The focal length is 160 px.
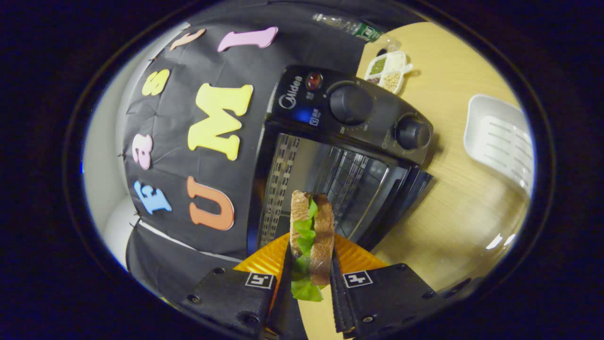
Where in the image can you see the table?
(453, 208)

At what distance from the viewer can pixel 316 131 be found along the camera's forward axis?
0.12m

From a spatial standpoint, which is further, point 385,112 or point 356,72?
point 356,72

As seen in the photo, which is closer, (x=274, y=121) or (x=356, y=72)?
(x=274, y=121)

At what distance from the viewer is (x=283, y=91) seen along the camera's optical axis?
3.87 inches

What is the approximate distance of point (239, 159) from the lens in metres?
0.62

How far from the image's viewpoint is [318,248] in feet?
0.31

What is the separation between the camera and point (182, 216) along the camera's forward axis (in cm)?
67.6

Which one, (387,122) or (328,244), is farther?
(387,122)

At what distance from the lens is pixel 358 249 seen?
3.76 inches

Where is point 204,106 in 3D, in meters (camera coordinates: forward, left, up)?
(0.515, 0.455, 0.346)

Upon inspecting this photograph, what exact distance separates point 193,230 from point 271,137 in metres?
1.02

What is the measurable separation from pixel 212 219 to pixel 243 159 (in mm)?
448

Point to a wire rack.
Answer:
(351, 182)

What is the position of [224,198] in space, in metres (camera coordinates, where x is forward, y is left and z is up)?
(0.665, 0.395, -0.141)

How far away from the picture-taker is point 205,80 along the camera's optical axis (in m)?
0.46

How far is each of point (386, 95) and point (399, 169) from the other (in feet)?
0.33

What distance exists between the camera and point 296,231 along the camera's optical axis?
0.338 ft

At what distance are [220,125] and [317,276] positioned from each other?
2.246 feet
